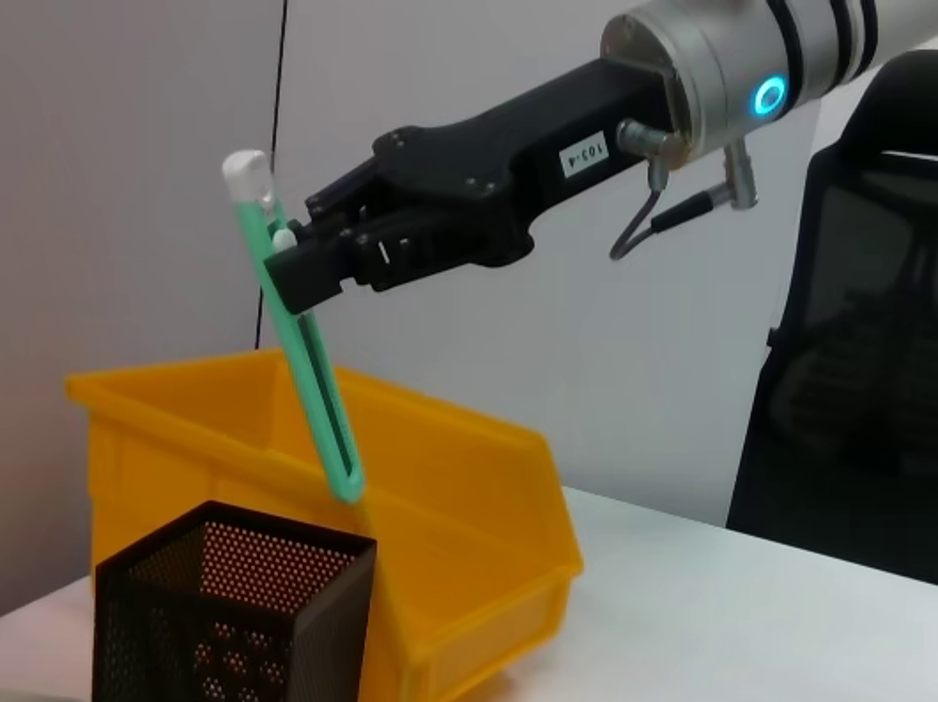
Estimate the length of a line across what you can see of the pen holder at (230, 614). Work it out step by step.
Actual size ≈ 9.7 cm
Opposite edges: (94, 655), (359, 690)
Apparent size = sqrt((359 - 94)^2 + (690 - 655)^2) = 267 px
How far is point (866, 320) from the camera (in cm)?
204.5
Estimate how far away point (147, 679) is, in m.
0.359
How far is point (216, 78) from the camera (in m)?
0.717
